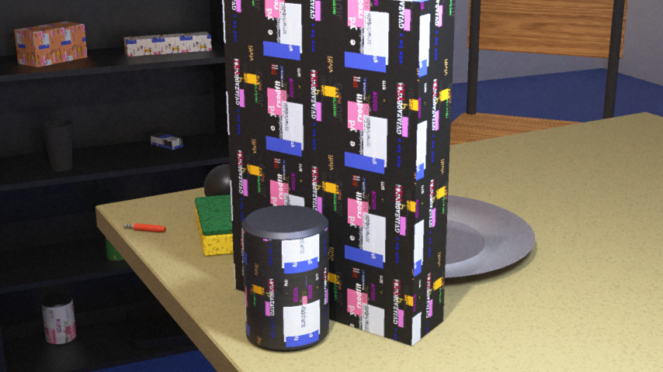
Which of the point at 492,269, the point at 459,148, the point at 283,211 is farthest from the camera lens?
the point at 459,148

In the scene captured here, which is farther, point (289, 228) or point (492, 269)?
point (492, 269)

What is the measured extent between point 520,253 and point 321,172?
26.6cm

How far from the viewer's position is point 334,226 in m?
0.822

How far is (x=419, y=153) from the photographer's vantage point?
0.755m

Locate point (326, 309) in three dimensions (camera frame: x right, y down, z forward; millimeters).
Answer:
(-4, 107, 811)

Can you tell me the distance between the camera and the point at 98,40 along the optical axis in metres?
2.212

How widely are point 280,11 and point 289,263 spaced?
0.214 meters

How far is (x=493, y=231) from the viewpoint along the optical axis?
1.038 m

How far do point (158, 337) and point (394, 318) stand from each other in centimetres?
163.4

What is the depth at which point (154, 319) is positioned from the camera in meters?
2.439

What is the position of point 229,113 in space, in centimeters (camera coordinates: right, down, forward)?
(-9.4, -6.7, 85.9)

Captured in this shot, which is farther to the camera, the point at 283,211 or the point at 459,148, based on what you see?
the point at 459,148

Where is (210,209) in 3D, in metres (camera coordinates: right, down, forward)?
(-0.135, 0.026, 1.045)

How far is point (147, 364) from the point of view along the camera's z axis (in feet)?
7.393

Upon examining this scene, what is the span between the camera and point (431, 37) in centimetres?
73.5

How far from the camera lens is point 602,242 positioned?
40.40 inches

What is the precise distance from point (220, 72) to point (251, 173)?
145.0 centimetres

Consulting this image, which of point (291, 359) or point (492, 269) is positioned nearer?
point (291, 359)

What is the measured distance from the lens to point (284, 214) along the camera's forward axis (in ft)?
2.645

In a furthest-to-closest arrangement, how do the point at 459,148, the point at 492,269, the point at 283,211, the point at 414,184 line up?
the point at 459,148
the point at 492,269
the point at 283,211
the point at 414,184

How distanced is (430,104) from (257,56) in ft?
0.547

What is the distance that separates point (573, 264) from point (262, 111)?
37.3 centimetres
